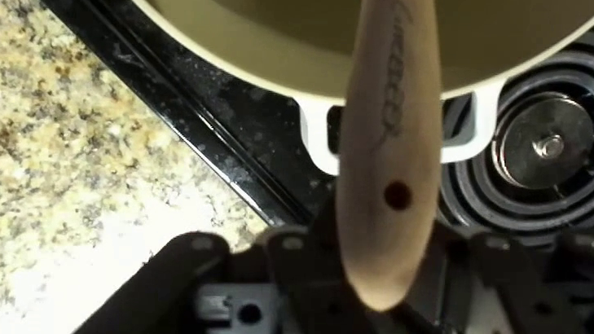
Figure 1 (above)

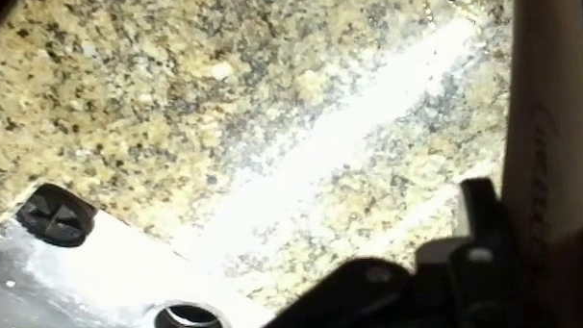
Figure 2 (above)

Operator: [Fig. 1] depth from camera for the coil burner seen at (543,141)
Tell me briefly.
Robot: Close to 38.1 cm.
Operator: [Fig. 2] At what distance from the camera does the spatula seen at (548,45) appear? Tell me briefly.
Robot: Looks like 14.7 cm.
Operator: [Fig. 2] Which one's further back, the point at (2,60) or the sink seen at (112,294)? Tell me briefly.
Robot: The sink seen at (112,294) is the farther one.
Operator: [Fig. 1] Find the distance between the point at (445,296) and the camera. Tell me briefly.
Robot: It's roughly 11.7 cm from the lens.
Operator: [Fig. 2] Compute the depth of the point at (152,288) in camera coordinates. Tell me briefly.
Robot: 92.3 cm, roughly.
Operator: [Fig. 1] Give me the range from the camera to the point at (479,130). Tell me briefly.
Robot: It's roughly 25.2 cm from the lens.
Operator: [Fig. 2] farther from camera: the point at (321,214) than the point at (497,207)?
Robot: Yes.
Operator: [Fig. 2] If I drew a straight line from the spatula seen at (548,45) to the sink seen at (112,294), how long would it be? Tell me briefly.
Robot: Roughly 85.6 cm.
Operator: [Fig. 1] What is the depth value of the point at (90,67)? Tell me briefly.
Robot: About 37.3 cm.
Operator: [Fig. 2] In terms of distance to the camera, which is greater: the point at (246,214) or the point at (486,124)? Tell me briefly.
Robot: The point at (246,214).
